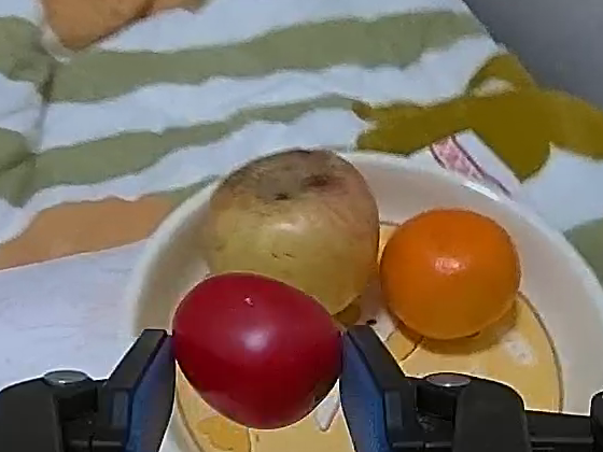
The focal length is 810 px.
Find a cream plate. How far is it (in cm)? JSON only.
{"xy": [590, 332], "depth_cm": 31.4}
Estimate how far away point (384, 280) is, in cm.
33.0
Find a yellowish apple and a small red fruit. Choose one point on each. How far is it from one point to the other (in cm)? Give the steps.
Yellowish apple: at (293, 235), depth ≈ 30.0 cm
Small red fruit: at (256, 348), depth ≈ 13.8 cm
Difference in the image plane ≈ 1.4 cm
Depth difference = 30.0 − 13.8 = 16.2 cm
Straight-line distance = √(difference in the image plane² + depth difference²) = √(1.4² + 16.2²) = 16.3 cm
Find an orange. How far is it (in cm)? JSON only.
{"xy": [449, 272], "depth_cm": 31.5}
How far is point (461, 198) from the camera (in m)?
0.37
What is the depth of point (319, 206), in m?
0.31
